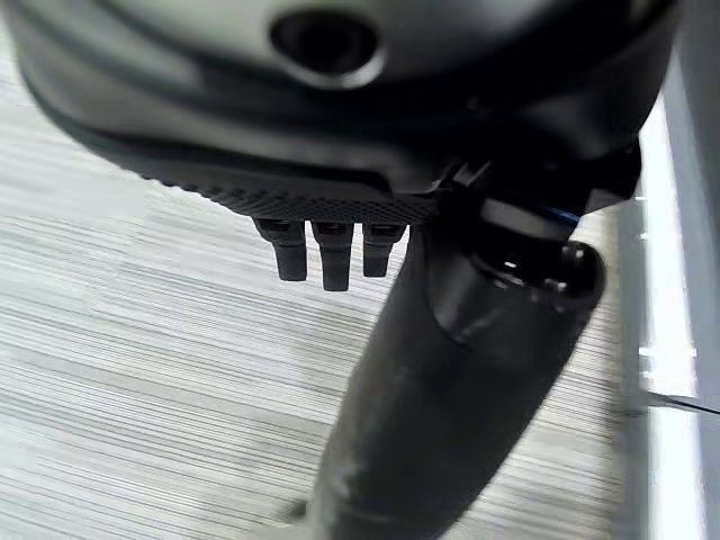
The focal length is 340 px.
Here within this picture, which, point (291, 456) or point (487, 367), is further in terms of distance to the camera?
point (291, 456)

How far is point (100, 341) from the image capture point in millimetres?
547

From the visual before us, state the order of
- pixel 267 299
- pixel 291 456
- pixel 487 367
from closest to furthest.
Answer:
pixel 487 367
pixel 291 456
pixel 267 299

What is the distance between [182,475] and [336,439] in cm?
53.5

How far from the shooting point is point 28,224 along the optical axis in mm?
601

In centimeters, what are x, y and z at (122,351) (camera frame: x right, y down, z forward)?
(-40.3, 10.9, 54.6)

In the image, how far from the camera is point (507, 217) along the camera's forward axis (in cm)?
6.3

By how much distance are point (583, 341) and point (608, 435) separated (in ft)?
0.53

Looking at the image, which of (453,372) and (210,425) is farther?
(210,425)

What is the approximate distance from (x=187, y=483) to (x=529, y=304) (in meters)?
0.60

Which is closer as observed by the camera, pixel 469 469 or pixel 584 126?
pixel 584 126

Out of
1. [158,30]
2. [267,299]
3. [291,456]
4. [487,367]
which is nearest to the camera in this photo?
[158,30]

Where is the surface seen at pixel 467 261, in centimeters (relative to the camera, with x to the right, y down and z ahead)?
(1.7, -0.4, 6.3)

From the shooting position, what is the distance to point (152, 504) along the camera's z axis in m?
0.48

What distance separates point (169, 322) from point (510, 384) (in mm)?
629

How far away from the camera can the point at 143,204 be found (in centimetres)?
64.4

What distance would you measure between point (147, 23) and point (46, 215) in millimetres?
804

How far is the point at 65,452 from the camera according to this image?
1.594ft

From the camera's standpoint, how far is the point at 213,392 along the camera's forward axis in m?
0.54

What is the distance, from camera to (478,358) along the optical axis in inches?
2.61

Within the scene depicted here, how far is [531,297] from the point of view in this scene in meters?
0.06

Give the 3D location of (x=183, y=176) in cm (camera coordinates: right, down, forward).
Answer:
(-3.6, -2.0, 6.4)

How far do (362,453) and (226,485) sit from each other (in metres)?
0.53
